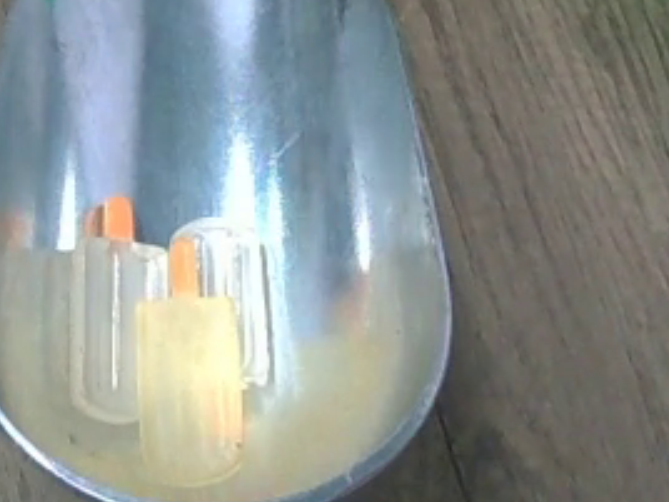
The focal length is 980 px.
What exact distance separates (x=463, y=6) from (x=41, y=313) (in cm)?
24.0

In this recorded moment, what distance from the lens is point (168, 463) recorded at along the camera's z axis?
4.06 inches

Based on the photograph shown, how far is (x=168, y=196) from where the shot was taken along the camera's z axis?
126mm

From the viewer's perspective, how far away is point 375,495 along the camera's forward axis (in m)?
0.258

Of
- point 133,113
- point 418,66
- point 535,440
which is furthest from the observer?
point 418,66

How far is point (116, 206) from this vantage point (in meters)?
0.123

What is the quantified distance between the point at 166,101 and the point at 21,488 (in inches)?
5.30

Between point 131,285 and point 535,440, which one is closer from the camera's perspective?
point 131,285

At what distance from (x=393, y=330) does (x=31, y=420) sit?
0.140 feet

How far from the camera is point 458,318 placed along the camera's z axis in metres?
0.289

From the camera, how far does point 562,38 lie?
1.083ft

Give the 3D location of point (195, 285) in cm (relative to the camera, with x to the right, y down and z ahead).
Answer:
(-1.7, 0.4, 11.9)

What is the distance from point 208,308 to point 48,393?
23 millimetres

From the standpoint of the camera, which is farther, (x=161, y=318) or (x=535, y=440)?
(x=535, y=440)

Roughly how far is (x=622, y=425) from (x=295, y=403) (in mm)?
201

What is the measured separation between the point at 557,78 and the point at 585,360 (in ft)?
0.301

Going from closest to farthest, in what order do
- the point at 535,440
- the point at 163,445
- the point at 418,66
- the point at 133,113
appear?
the point at 163,445 < the point at 133,113 < the point at 535,440 < the point at 418,66

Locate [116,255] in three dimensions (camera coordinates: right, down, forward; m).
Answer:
(-0.027, 0.001, 0.119)

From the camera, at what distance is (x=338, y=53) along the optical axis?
14.0cm

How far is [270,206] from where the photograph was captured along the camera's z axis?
128mm

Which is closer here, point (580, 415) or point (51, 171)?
point (51, 171)

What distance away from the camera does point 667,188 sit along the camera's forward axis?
1.061 ft

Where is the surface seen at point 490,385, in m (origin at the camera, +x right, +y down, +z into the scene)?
(0.042, 0.038, 0.280)
